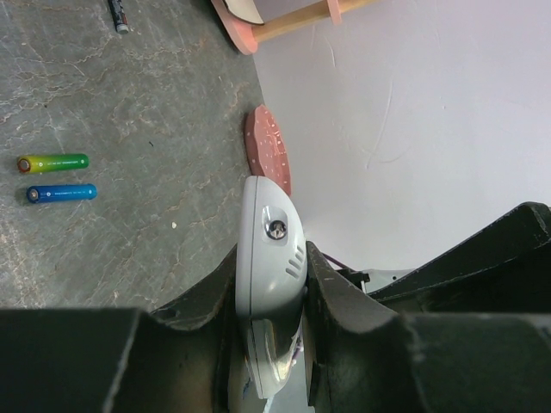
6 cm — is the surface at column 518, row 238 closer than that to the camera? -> nope
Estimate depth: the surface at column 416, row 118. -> 72.1 cm from the camera.
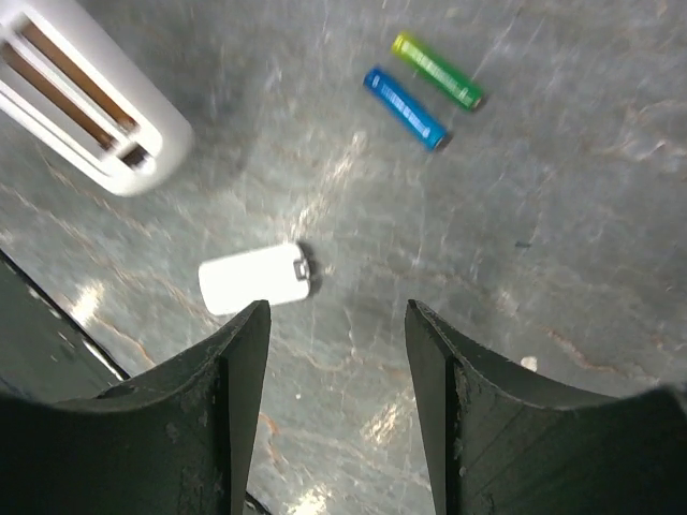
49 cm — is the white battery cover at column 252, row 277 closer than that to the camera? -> yep
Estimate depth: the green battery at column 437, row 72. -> 17.1 cm from the camera.
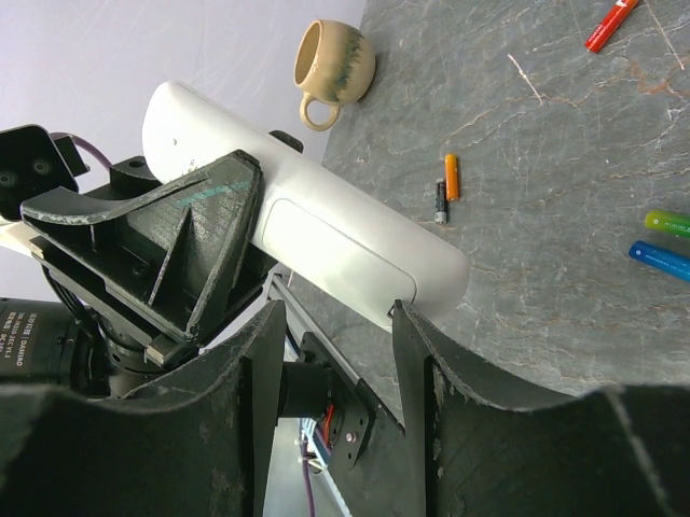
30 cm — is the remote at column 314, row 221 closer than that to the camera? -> yep
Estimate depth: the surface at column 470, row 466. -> 6.2 cm from the camera.
